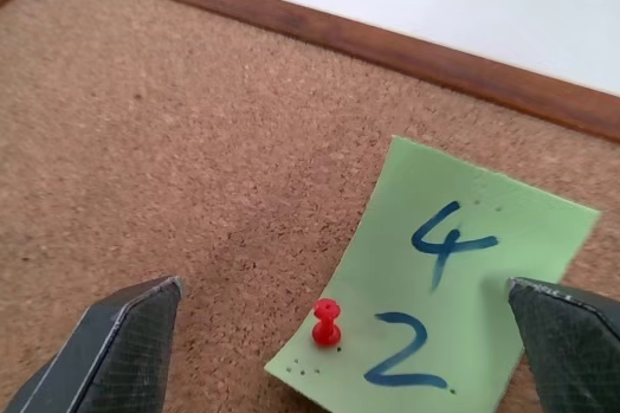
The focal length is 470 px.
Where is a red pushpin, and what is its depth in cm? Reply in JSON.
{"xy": [327, 324], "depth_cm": 12.0}
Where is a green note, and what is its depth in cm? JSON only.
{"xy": [440, 352], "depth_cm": 11.7}
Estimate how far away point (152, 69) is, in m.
0.192
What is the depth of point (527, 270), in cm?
12.4
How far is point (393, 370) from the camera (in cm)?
11.7
